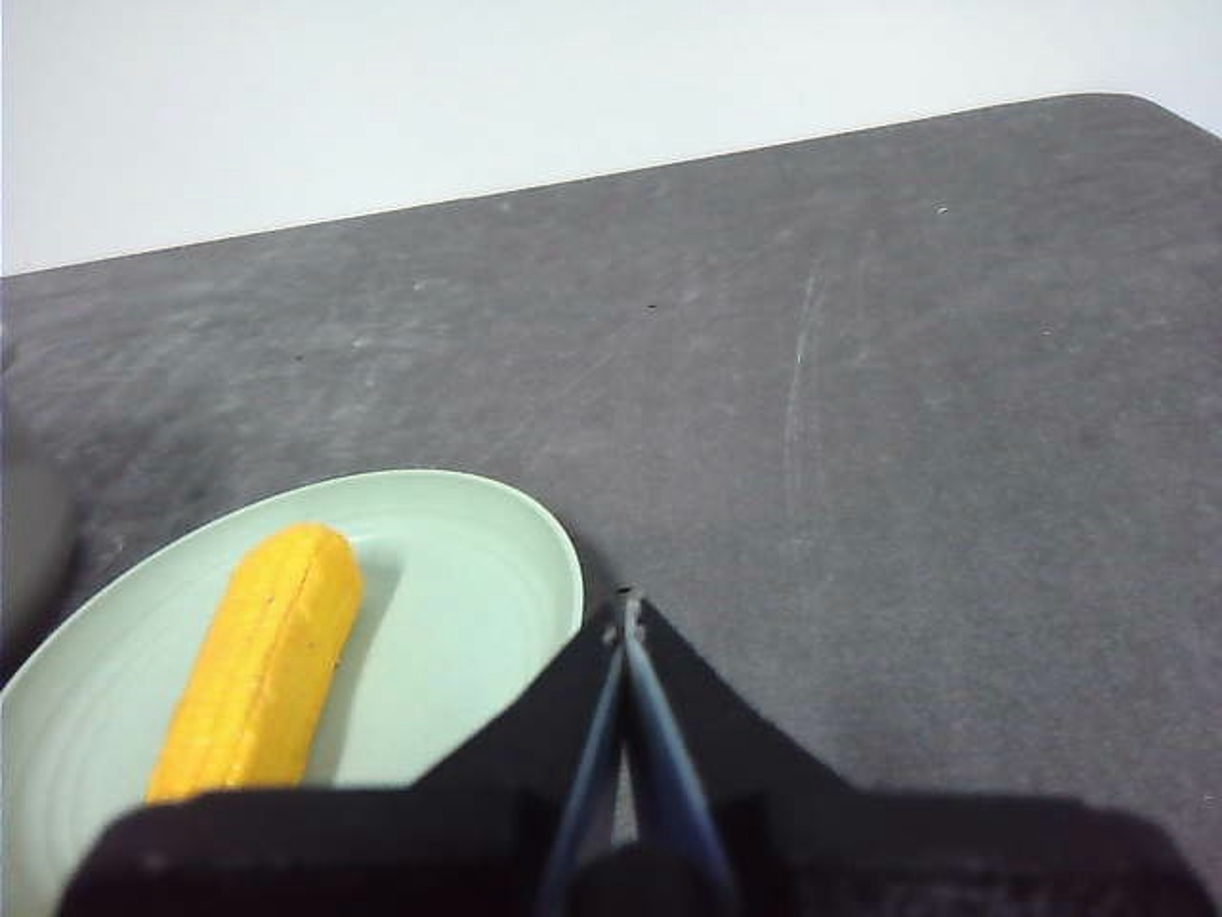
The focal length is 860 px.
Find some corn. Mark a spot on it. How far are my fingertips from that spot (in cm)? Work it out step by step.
Where the fingertips would meet: at (625, 622), depth ≈ 13.4 cm
Corn: at (264, 660), depth ≈ 25.9 cm
Ahead = object depth - fingertip depth = 25.9 - 13.4 = 12.5 cm
Right of the fingertips ≈ -10.8 cm
Down from the fingertips ≈ 3.5 cm
Distance = √(ahead² + right² + down²) = √(12.5² + (-10.8)² + 3.5²) = 16.9 cm
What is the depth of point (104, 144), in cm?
74.7
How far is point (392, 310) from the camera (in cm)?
57.7
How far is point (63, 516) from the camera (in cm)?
35.7
